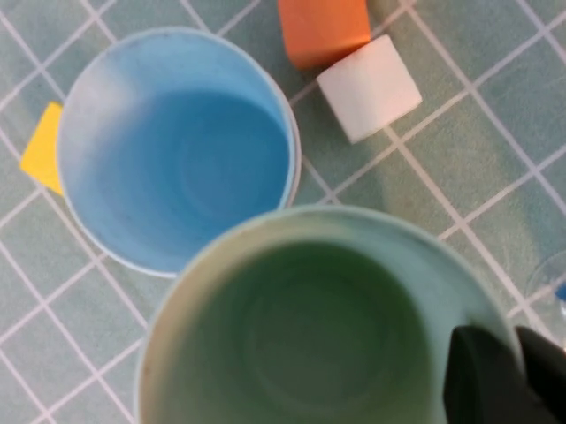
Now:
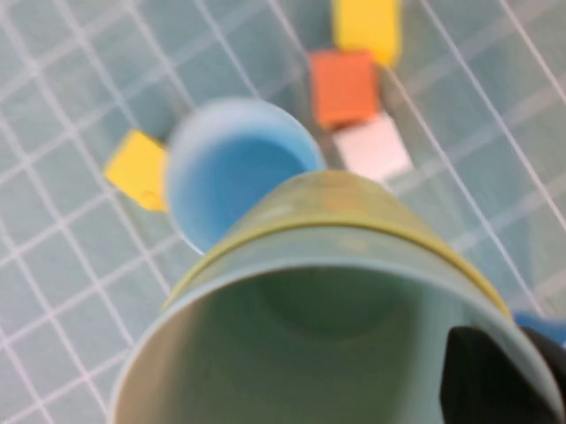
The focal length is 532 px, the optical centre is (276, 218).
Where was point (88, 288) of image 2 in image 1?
[34, 309]
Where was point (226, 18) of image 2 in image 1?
out of view
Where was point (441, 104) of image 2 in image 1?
[455, 13]
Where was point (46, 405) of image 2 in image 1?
out of view
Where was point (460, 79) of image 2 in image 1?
out of view
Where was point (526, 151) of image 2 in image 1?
out of view
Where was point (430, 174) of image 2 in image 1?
[449, 110]
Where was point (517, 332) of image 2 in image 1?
on the gripper
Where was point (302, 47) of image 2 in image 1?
out of view
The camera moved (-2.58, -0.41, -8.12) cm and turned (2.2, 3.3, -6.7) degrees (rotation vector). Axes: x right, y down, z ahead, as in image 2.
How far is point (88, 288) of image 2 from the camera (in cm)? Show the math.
Match in image 1: (34, 309)
Lens distortion: small
Corrected for the turn = (34, 309) rotated by (-2.2, -3.3, 6.7) degrees = (-16, 301)
Disparity in x = -16 - 88 = -104 px
Pixels from centre = -16 - 276 = -292 px
Depth = (focal length * move right - pixels from centre * move ahead) / disparity = (532 * (-2.58) - (-292) * (-8.12)) / (-104) = (-1372.56 - 2371.04) / (-104) = -3743.6 / (-104) = 36.0 cm
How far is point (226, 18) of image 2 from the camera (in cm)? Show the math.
Match in image 1: out of view, so can't triangulate
Depth ~ 34.8 cm
